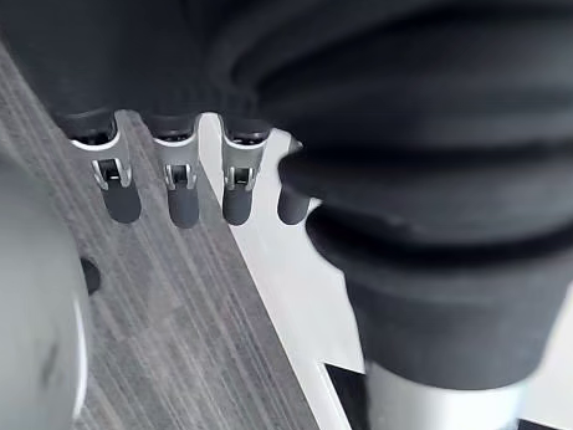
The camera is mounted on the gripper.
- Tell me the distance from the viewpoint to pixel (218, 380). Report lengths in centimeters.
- 60.7 centimeters.
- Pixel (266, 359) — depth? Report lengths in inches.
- 26.0 inches.
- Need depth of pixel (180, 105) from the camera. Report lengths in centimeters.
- 6.5 centimeters.
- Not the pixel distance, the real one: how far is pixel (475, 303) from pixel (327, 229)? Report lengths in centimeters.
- 2.4 centimeters.
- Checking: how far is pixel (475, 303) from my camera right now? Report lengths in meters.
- 0.053 meters.
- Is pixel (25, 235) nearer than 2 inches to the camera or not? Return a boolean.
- False
